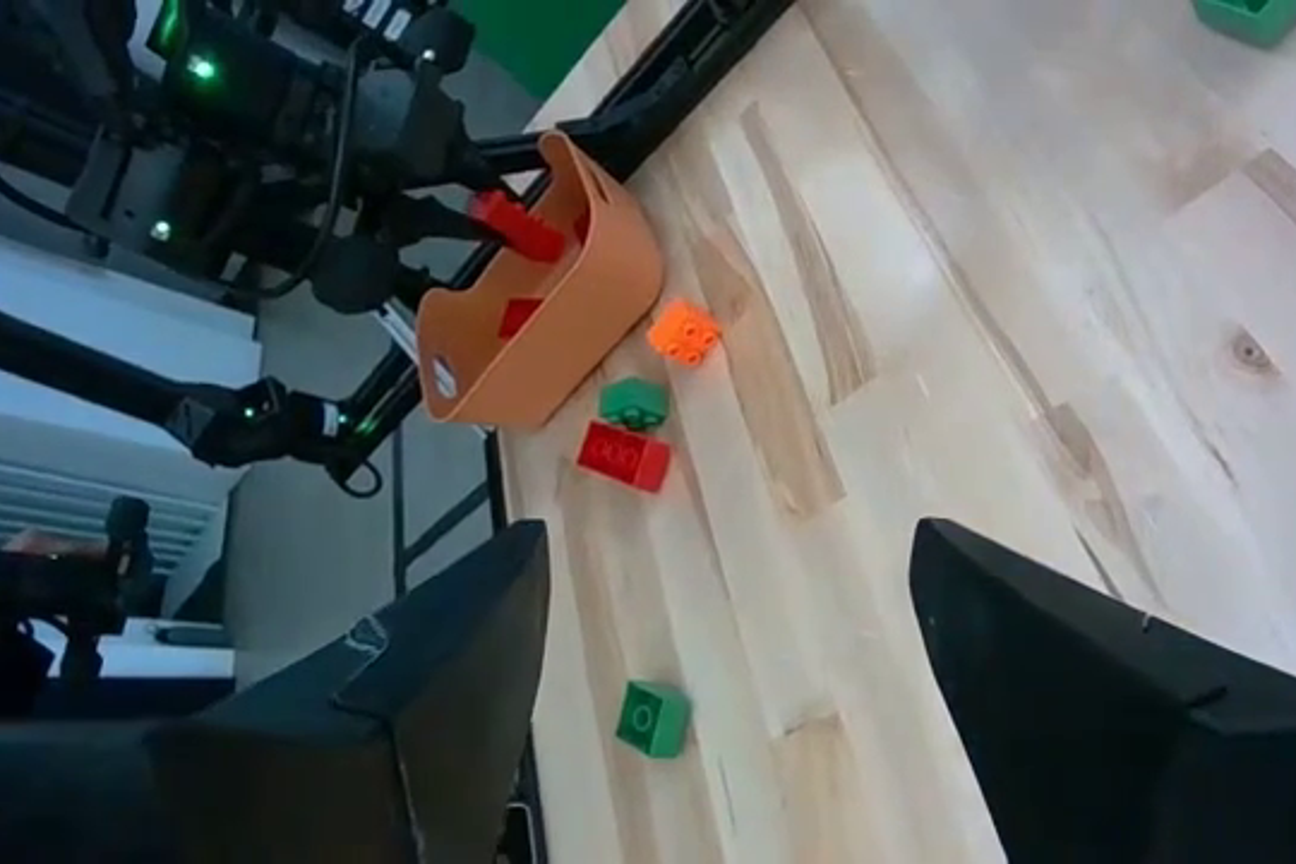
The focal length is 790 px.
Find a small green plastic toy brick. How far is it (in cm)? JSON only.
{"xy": [656, 709], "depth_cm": 41.6}
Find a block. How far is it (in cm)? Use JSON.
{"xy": [622, 454], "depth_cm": 48.8}
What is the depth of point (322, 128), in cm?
41.8
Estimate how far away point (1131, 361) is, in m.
0.310
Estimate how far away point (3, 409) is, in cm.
309.2
